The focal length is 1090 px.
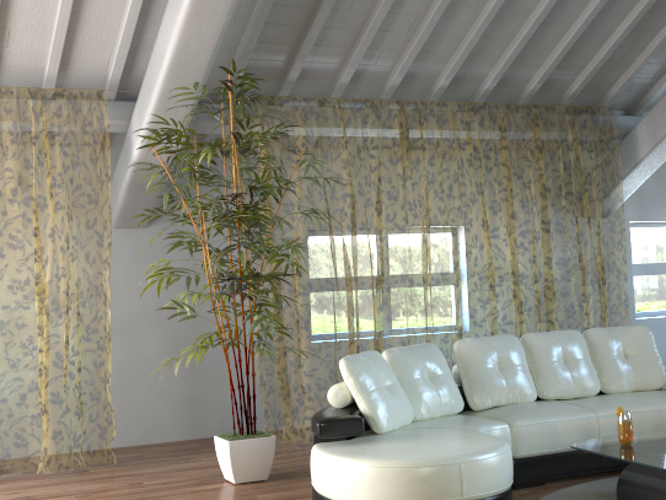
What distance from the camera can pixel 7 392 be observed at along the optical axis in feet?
44.4

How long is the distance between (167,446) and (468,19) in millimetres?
3894

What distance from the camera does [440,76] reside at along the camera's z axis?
8.52 meters

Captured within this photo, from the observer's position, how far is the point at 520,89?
29.4ft

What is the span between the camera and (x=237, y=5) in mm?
7301

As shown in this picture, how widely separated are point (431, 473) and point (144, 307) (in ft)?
13.6

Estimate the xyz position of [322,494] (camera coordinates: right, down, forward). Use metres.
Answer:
(-0.04, 1.15, 5.28)

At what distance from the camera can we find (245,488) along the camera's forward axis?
256 inches

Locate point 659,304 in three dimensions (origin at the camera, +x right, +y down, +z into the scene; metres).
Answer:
(3.21, 0.53, 10.60)

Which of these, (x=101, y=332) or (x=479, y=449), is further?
(x=101, y=332)

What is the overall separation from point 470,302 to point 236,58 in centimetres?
655

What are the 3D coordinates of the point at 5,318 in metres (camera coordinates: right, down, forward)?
(-3.95, 0.82, 13.58)

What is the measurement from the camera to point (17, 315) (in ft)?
44.8

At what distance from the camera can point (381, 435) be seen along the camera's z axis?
5654 mm

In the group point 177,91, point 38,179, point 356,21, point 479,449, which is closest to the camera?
point 479,449

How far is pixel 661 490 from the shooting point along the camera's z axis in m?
4.92

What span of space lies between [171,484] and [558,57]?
14.4ft

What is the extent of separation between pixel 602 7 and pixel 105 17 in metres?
3.71

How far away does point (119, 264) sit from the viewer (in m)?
8.49

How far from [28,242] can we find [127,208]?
594 centimetres

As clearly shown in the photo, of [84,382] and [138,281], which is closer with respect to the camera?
[138,281]

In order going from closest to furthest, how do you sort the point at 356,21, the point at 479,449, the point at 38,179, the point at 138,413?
the point at 479,449
the point at 356,21
the point at 138,413
the point at 38,179

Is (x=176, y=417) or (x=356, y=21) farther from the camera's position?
(x=176, y=417)
